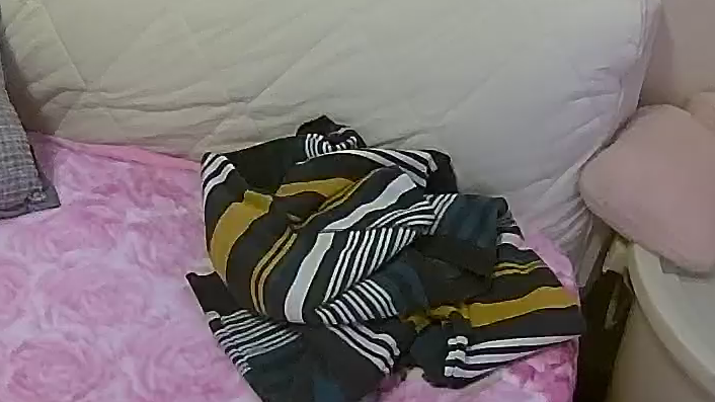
Query: Is there a crumpled striped garment in this image? Yes or no?
Result: Yes
Query: From this vantage point, how far off is the pink rose bedspread @ (0, 357)? Give it in centimeters.
Result: 73
